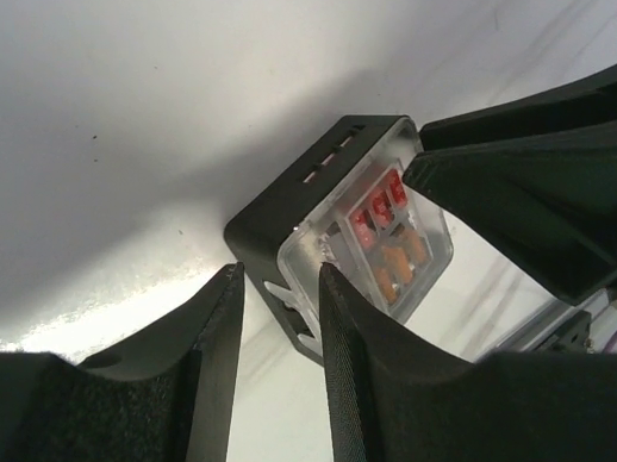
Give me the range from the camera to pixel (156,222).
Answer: 16 cm
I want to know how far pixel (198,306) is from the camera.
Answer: 10 cm
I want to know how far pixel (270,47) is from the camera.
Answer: 18 cm
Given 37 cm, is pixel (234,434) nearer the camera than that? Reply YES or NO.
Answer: YES
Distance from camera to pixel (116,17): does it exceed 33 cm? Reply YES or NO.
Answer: NO
